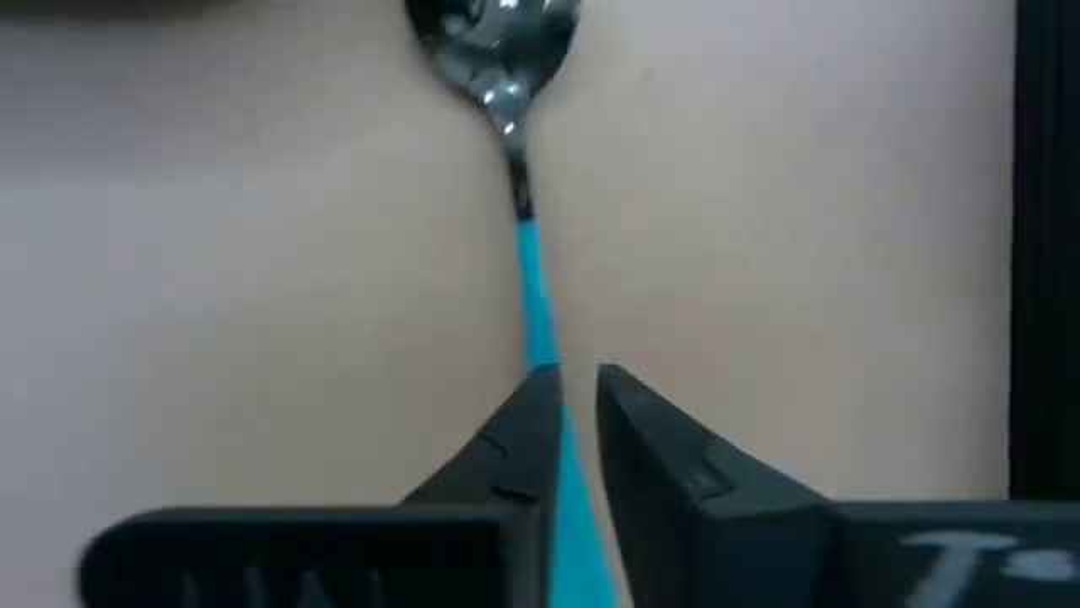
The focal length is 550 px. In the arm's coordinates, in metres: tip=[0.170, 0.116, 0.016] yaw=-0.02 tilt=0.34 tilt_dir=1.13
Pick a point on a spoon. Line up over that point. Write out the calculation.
Spoon: at (525, 203)
Spot straight below the gripper: (559, 365)
Gap right in the picture ~ -0.009 m
Gap up in the picture ~ 0.042 m
Picture right, in the arm's axes = (cos(yaw), sin(yaw)) = (cos(-0.02), sin(-0.02)) = (1.000, -0.020)
Picture up, in the arm's axes = (-sin(yaw), cos(yaw)) = (0.020, 1.000)
Move = gap right * picture right + gap up * picture up = -0.009 * (1.000, -0.020) + 0.042 * (0.020, 1.000) = (-0.008, 0.042) m
Goal = tip + move = (0.170, 0.116) + (-0.008, 0.042) = (0.162, 0.158) m
Distance to move = sqrt((-0.008)**2 + 0.042**2) = 0.043 m
Lined up before moving (within 0.02 m)? 0.043 >= 0.02, so no
